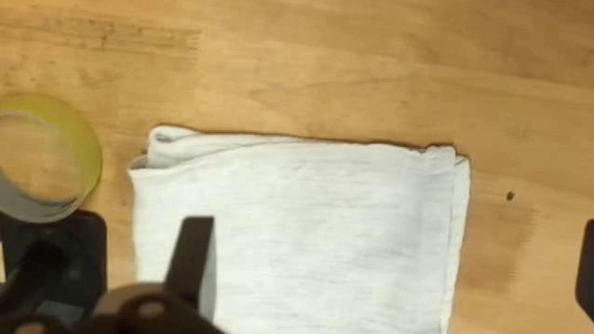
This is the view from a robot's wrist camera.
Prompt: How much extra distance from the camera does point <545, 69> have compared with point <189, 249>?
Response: The gap is 23.8 cm.

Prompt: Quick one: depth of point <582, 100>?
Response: Roughly 38.4 cm from the viewpoint.

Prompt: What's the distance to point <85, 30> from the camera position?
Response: It's 40.2 cm away.

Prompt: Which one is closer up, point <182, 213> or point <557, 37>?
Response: Pretty sure it's point <557, 37>.

